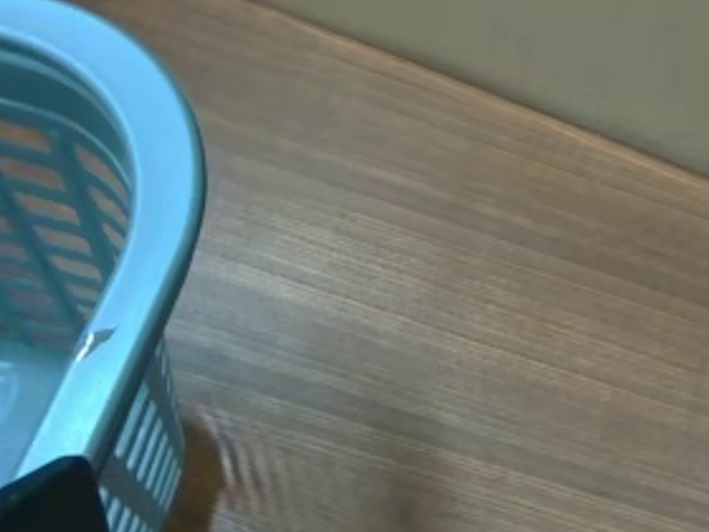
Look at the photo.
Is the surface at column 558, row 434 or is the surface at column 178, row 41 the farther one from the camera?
The surface at column 178, row 41
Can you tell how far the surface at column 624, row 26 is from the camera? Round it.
Roughly 48cm
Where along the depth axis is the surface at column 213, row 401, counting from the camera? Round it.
Roughly 50cm
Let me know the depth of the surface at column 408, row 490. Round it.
Roughly 47cm
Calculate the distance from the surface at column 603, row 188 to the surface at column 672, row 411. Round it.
Roughly 16cm
